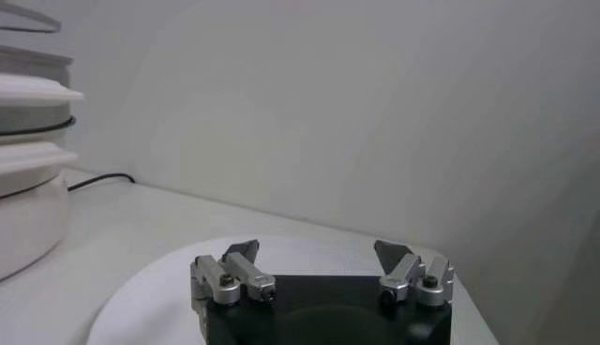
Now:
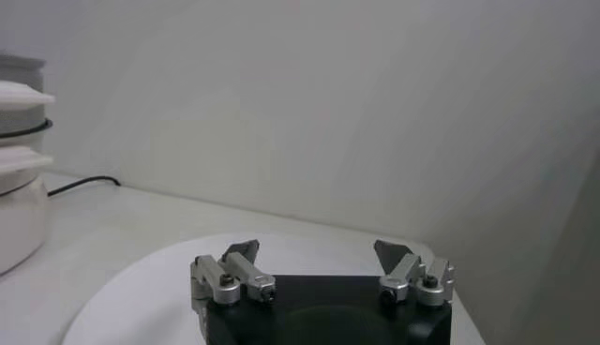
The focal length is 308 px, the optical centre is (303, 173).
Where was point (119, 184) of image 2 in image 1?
[134, 181]
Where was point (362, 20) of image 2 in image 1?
[384, 25]
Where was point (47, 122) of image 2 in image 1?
[71, 119]
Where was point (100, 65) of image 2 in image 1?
[121, 63]
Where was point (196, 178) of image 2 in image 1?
[211, 179]
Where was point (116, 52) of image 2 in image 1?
[137, 51]
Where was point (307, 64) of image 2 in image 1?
[327, 68]
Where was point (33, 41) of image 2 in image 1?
[57, 39]
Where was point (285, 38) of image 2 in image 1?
[306, 42]
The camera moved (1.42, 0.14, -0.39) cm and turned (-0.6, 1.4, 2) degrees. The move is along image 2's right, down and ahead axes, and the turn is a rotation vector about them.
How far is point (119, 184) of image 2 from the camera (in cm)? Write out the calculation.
In image 1: (134, 181)
Lens distortion: small
With the camera's turn undone = (134, 181) rotated by (0.6, -1.4, -2) degrees = (124, 184)
Disparity in x = 124 - 119 = 5 px, too small to triangulate
Depth by eye ~ 60.3 cm
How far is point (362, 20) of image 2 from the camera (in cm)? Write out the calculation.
In image 1: (384, 25)
Lens distortion: small
With the camera's turn undone = (384, 25) rotated by (0.6, -1.4, -2) degrees = (371, 19)
Disparity in x = 371 - 362 = 9 px, too small to triangulate
Depth by eye ~ 47.3 cm
